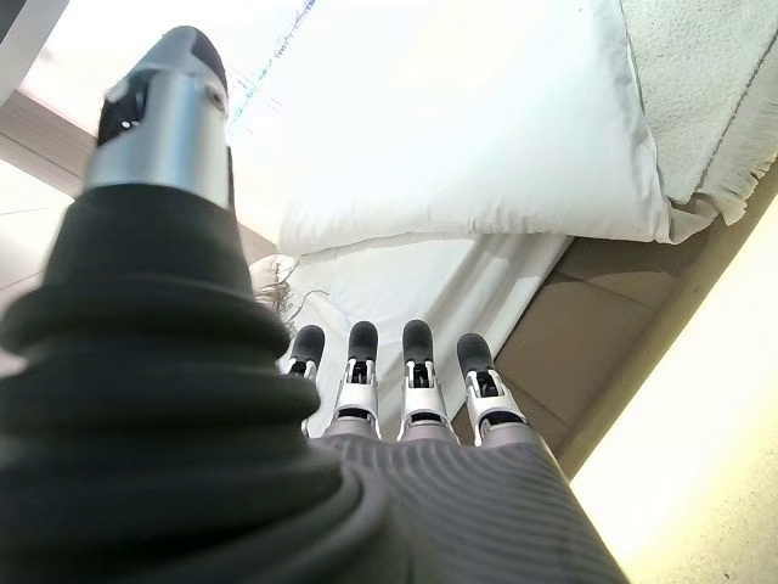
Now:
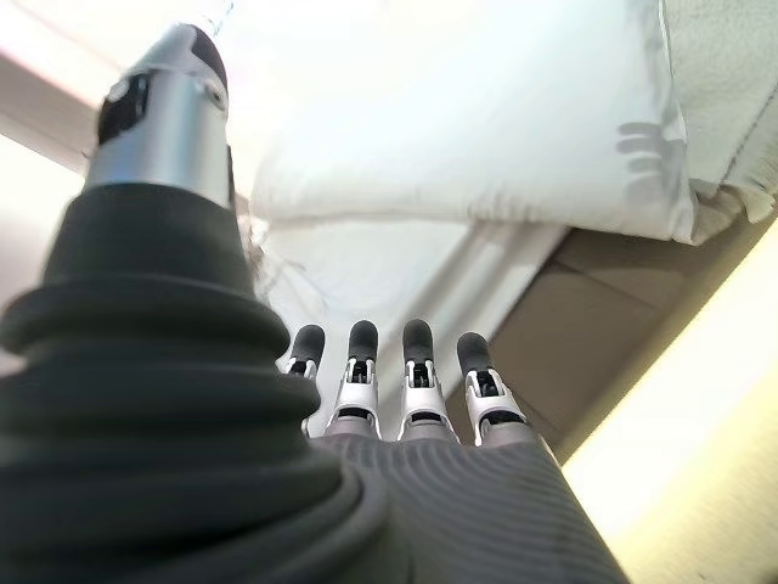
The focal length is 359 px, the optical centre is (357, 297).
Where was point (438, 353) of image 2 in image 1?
[451, 360]
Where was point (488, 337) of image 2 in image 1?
[495, 344]
